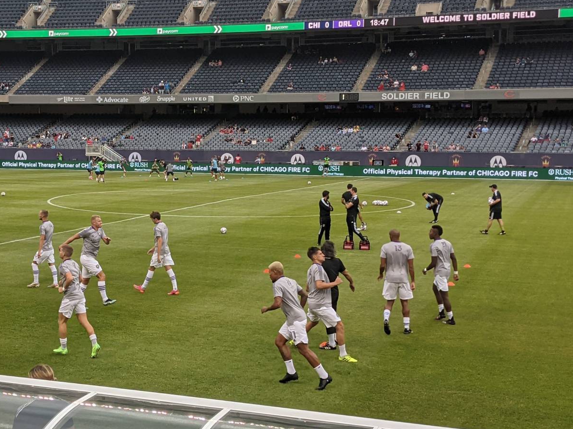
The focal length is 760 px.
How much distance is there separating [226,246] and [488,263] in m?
7.52

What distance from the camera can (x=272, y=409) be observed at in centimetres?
523

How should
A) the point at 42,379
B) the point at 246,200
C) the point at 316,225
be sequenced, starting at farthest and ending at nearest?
the point at 246,200 > the point at 316,225 > the point at 42,379

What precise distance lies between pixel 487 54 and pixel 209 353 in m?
61.7

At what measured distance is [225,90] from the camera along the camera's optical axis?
70.5 meters

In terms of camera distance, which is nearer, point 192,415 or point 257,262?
point 192,415

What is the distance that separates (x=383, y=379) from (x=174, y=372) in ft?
10.2

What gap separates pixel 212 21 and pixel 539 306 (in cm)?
6248

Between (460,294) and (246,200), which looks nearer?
(460,294)

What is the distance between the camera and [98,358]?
12.2 metres

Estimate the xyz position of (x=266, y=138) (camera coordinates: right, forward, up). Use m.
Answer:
(-1.81, 66.61, 6.62)

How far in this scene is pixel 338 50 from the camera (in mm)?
74610

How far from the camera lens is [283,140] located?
66.1 metres

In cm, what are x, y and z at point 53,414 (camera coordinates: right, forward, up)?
(-159, 506, -137)

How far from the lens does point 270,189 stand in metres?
44.7

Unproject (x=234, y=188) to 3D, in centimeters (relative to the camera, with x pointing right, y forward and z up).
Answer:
(-315, 4552, 157)

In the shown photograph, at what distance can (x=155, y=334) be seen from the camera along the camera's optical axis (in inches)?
541

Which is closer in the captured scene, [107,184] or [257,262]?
[257,262]

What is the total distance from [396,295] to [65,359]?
5.96 m

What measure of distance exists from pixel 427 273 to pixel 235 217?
13.0 meters

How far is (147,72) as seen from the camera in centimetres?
7489

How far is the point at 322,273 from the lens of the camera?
1217cm

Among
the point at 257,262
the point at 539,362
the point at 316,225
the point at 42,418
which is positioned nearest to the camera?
the point at 42,418
